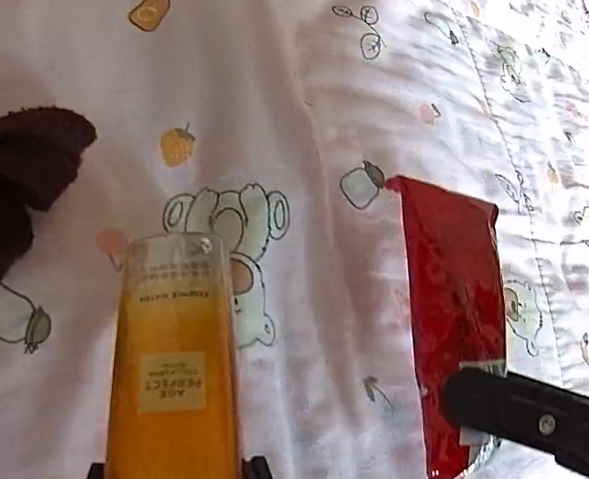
Q: From the camera's viewpoint, is the point at (x=297, y=227) closer in than the point at (x=376, y=163)?
(A) No
(B) Yes
A: (B) Yes
Q: what is distance of the point at (x=443, y=415) to the camera
(A) 1.68m
(B) 0.76m
(C) 0.16m
(D) 0.35m
A: (C) 0.16m
Q: Quick one: depth of the point at (x=55, y=419)?
(A) 0.21m
(B) 0.13m
A: (B) 0.13m
